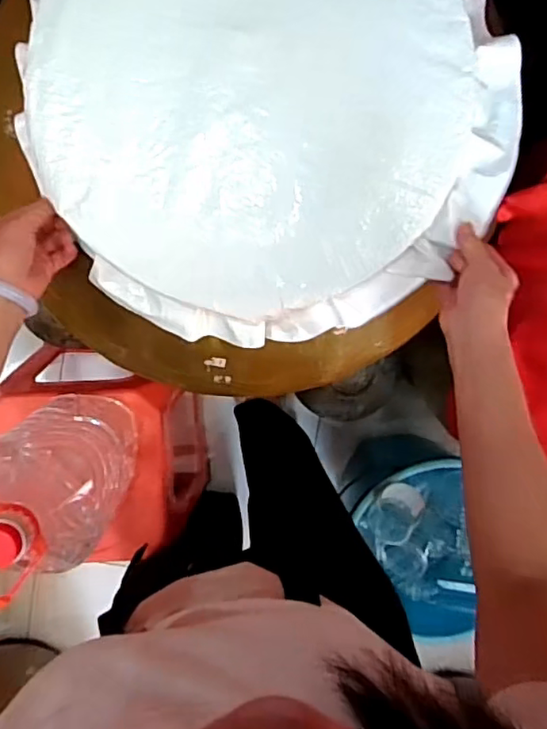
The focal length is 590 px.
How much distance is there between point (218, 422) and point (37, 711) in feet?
3.37

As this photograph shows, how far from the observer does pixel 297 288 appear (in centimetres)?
50.8

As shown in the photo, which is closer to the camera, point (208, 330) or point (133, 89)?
point (133, 89)

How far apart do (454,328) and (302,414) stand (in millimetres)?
814

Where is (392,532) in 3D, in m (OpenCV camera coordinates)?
(0.212, 0.300, 1.101)

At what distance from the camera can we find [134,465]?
34.34 inches

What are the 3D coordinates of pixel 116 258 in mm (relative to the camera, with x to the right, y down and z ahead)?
(-137, -92, 505)

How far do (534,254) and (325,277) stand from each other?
276 millimetres

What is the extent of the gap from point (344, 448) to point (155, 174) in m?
0.96

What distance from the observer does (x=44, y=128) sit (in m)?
0.48

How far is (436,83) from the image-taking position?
0.49m

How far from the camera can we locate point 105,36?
467mm

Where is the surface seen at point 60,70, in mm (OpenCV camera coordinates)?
(-176, -244, 472)

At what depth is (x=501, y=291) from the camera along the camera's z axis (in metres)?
0.51

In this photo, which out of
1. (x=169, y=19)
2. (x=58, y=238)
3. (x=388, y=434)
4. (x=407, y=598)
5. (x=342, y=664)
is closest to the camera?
(x=342, y=664)

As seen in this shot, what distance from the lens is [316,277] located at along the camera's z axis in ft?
1.66

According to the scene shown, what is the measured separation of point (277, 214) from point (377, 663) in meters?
0.35

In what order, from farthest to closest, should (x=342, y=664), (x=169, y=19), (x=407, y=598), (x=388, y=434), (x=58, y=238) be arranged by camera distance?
(x=388, y=434), (x=407, y=598), (x=58, y=238), (x=169, y=19), (x=342, y=664)

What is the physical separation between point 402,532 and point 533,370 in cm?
52.8

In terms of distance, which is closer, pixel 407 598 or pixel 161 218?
pixel 161 218

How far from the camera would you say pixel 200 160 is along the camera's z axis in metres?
0.48

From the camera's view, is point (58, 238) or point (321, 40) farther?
point (58, 238)

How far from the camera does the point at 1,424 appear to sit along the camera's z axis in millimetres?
852
